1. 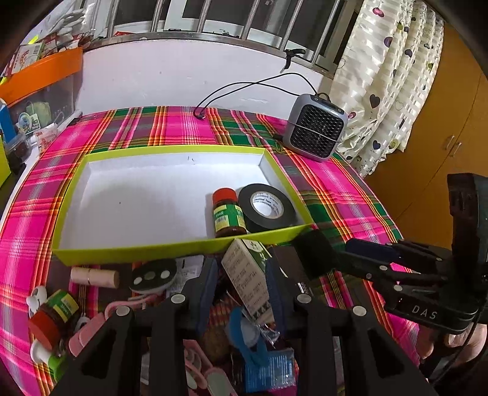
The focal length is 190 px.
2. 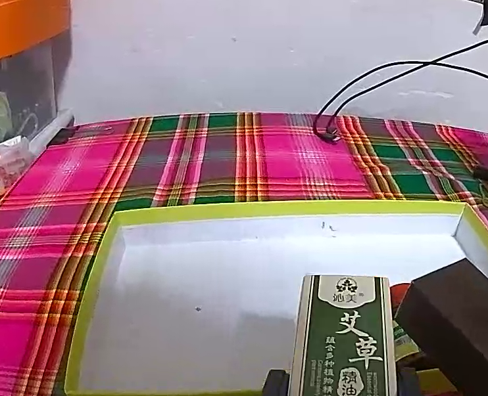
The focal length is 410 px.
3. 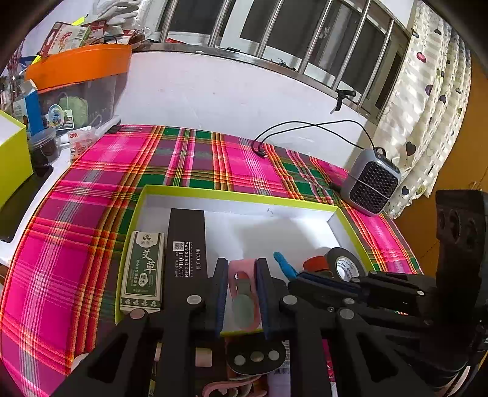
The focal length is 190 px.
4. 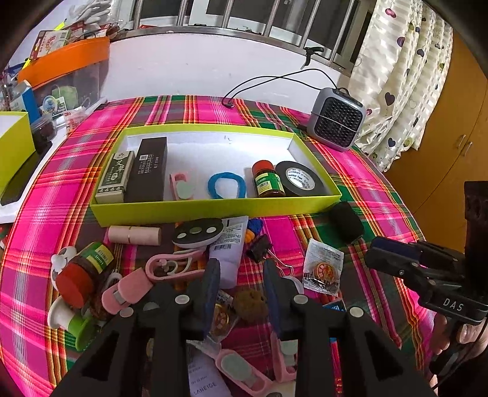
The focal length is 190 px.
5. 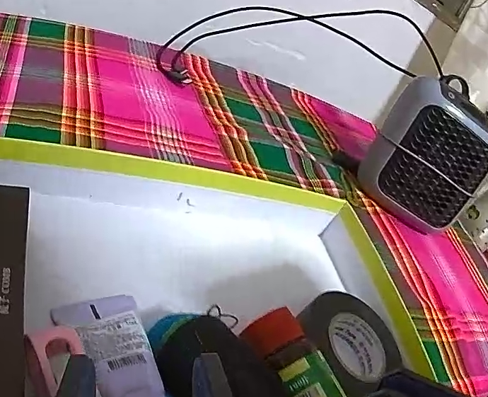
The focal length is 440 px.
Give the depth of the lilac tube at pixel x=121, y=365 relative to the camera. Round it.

0.15m.

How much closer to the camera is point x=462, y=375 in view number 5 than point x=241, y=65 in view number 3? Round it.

0.11m.

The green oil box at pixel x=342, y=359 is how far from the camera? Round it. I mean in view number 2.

0.11m.

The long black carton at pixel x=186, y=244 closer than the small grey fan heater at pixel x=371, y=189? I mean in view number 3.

Yes.

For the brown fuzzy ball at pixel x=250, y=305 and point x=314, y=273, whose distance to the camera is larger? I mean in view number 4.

Point x=314, y=273.

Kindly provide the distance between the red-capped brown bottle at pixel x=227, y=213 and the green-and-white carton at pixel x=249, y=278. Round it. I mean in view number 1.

0.07m.

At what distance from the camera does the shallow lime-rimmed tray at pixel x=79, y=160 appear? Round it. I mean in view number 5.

0.21m.

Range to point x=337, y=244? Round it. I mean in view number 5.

0.30m.

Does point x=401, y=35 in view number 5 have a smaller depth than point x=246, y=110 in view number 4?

No.

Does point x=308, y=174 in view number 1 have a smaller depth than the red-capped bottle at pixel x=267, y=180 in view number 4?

No.

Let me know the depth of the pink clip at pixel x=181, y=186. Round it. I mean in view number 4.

0.18m.

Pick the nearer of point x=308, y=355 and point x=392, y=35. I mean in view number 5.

Point x=308, y=355.

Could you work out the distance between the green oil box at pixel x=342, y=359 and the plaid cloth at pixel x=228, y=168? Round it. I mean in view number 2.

0.32m.

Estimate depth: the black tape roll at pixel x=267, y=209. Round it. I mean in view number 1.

0.23m.

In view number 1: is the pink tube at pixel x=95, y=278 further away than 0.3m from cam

No.

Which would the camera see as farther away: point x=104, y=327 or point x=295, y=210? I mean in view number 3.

Point x=295, y=210.

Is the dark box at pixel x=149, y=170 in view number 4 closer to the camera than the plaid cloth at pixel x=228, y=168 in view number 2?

Yes.

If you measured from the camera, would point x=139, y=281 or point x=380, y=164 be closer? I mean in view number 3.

Point x=139, y=281.

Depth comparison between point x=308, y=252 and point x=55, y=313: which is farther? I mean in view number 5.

Point x=308, y=252.

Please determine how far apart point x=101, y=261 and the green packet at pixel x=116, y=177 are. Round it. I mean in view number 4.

0.09m.

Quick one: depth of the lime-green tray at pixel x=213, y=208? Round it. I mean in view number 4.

0.17m.

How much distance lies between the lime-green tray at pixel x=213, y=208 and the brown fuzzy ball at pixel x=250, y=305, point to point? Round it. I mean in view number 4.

0.09m.

